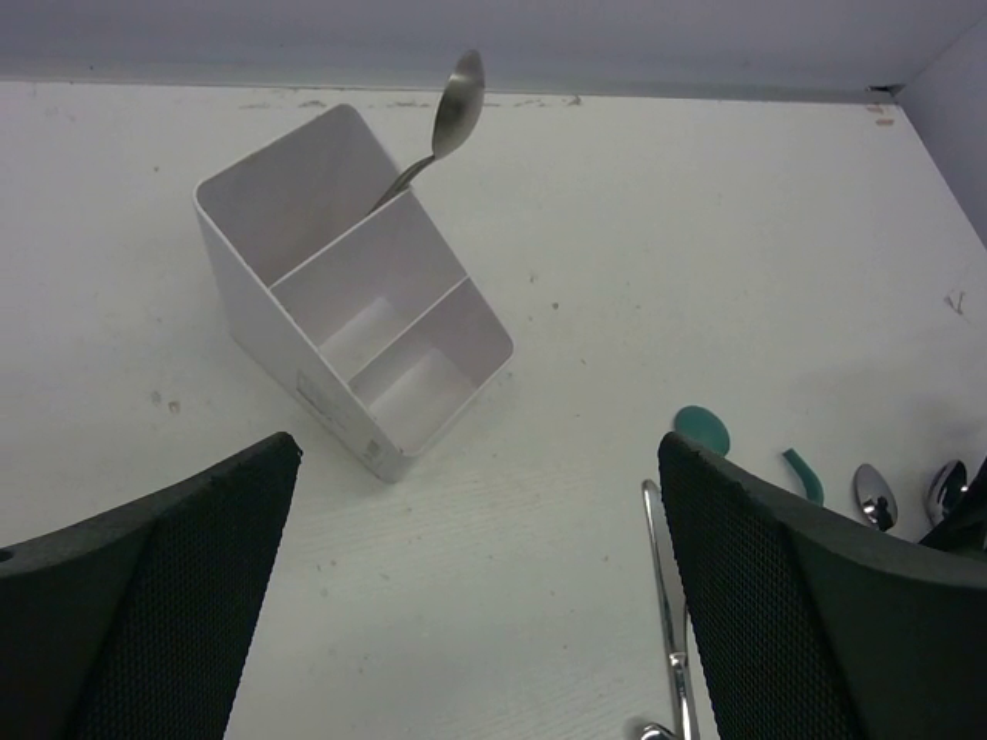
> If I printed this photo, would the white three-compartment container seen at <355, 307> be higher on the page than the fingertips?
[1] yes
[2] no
[1]
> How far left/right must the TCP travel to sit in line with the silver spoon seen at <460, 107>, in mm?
10 millimetres left
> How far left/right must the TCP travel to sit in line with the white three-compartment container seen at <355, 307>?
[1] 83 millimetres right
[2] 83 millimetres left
[2]
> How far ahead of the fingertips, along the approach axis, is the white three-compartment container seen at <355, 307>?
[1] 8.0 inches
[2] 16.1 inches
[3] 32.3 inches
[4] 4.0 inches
[1]
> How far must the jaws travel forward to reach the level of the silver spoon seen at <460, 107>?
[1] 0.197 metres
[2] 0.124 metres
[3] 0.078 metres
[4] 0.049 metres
[1]
